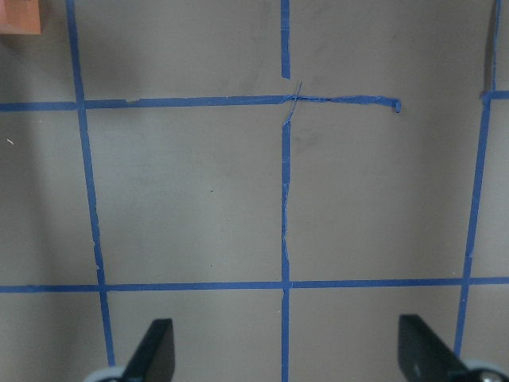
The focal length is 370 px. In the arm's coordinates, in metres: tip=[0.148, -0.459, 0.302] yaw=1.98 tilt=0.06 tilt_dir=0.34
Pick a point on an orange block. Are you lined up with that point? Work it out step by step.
Orange block: pixel (20, 19)
Spot straight below the gripper: (268, 198)
Offset right in the image ≈ -0.259 m
Offset up in the image ≈ 0.207 m
Image right, in the arm's axes = (cos(yaw), sin(yaw)) = (cos(1.98), sin(1.98)) = (-0.398, 0.917)
Image up, in the arm's axes = (-sin(yaw), cos(yaw)) = (-0.917, -0.398)
Move = offset right × image right + offset up × image up = -0.259 × (-0.398, 0.917) + 0.207 × (-0.917, -0.398) = (-0.087, -0.320) m
New position = tip + move = (0.148, -0.459) + (-0.087, -0.320) = (0.061, -0.779) m
Length of the move = √((-0.087)² + (-0.320)²) = 0.332 m
Lined up (within 0.02 m)? 0.332 ≥ 0.02, so no
